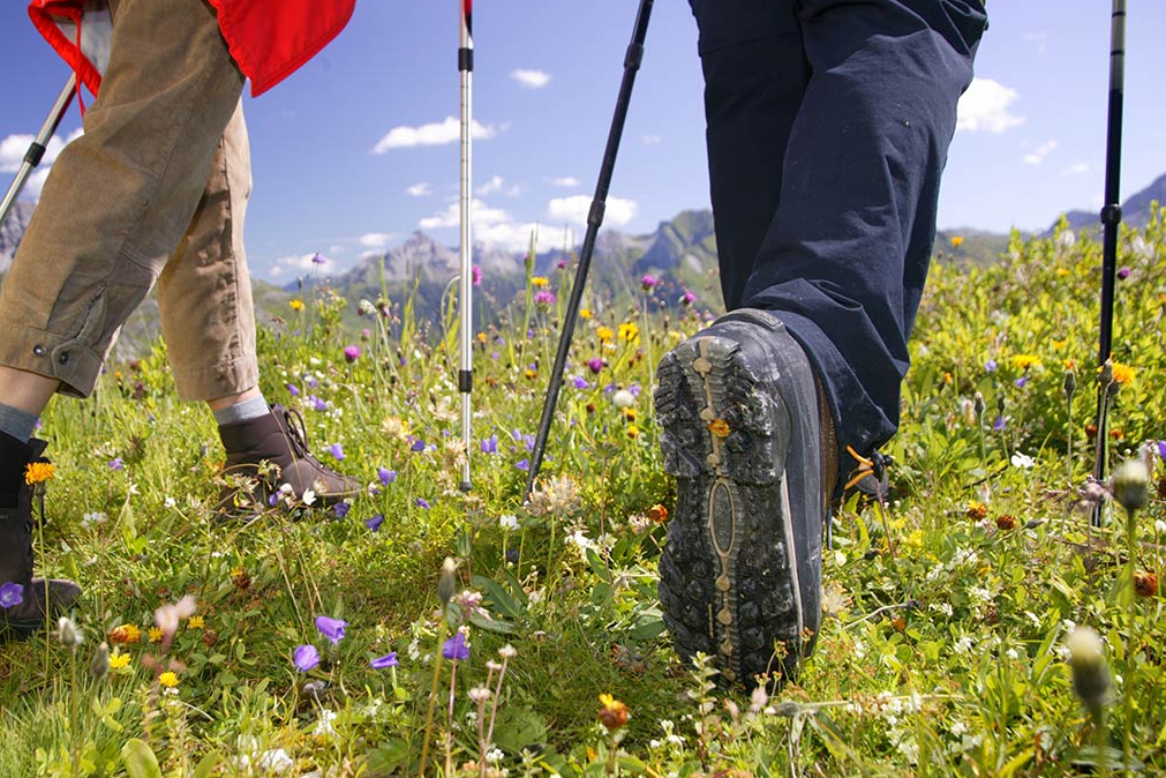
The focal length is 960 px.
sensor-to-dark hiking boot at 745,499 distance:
724 millimeters
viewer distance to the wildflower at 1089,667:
460 millimeters
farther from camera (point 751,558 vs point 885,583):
point 885,583
